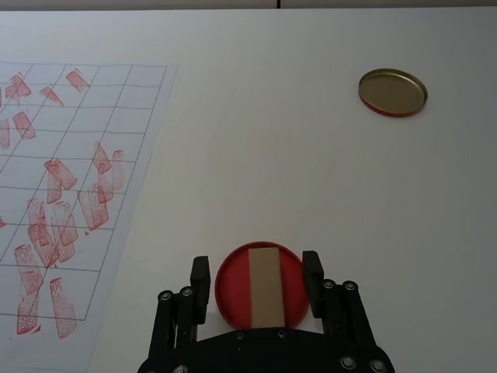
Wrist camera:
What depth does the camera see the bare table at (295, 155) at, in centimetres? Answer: 26.9 centimetres
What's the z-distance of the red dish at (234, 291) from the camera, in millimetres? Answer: 203 millimetres
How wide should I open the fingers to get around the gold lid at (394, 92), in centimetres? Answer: 6.7 centimetres
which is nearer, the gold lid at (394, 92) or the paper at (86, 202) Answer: The paper
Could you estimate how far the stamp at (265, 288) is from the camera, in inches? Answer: 7.5 inches
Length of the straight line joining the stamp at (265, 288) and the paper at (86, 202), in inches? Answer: 6.5 inches
